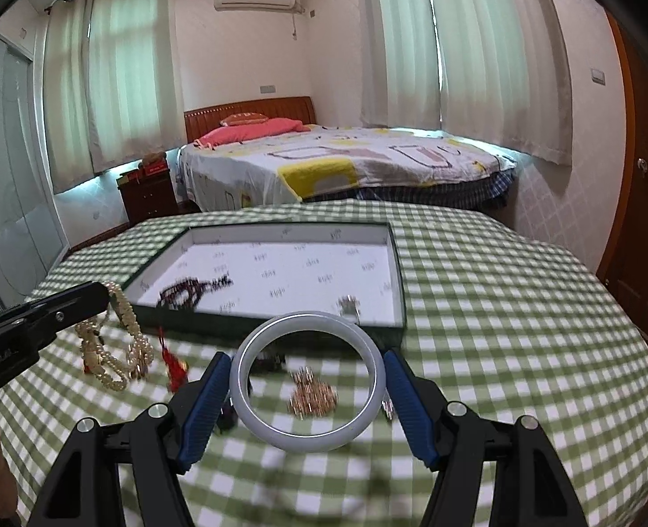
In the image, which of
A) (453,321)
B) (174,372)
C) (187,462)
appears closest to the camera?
(187,462)

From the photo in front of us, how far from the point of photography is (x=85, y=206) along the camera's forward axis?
1.766 meters

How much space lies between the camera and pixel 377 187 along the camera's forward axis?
0.771 meters

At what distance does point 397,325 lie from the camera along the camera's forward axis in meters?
0.205

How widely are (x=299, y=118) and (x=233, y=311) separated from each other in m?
2.916

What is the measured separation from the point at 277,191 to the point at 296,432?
559 millimetres

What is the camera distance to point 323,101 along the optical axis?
2557 millimetres

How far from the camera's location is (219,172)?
101.3 cm

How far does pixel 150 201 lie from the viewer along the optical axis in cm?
187.7

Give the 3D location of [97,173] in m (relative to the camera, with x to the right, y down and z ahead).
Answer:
(-1.947, -0.857, 1.674)

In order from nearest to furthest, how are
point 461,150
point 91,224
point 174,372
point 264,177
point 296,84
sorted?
point 174,372
point 264,177
point 461,150
point 91,224
point 296,84

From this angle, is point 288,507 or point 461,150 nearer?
point 288,507

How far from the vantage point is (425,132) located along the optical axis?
1701 millimetres

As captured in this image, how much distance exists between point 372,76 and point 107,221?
267.3 centimetres

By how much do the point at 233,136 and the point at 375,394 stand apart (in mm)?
2256

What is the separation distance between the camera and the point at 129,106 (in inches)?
65.11

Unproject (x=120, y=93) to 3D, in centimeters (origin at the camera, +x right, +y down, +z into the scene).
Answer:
(-173.3, -157.2, 153.6)

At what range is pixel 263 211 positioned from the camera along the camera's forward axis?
0.578 m

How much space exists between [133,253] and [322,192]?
467 mm

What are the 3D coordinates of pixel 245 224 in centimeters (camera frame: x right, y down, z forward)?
(-12.4, -6.3, 41.8)

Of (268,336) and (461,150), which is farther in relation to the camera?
(461,150)

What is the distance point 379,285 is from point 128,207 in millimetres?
2267

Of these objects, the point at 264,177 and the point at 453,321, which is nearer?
the point at 453,321
